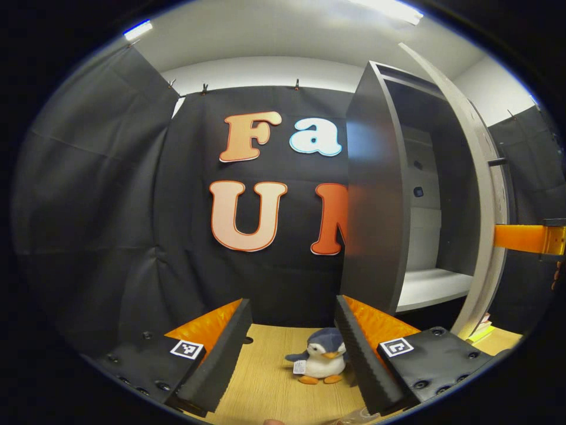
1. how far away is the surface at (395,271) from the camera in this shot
The surface at (395,271) appears at a camera distance of 243 millimetres.
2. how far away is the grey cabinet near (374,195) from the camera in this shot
The grey cabinet near (374,195) appears at a camera distance of 374 millimetres.
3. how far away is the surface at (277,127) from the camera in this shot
The surface at (277,127) appears at a camera distance of 812 millimetres.
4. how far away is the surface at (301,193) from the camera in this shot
The surface at (301,193) appears at a camera distance of 721 millimetres.
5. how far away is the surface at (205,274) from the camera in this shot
The surface at (205,274) appears at a camera distance of 735 millimetres.
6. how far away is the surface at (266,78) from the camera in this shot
The surface at (266,78) appears at a camera distance of 910 millimetres.
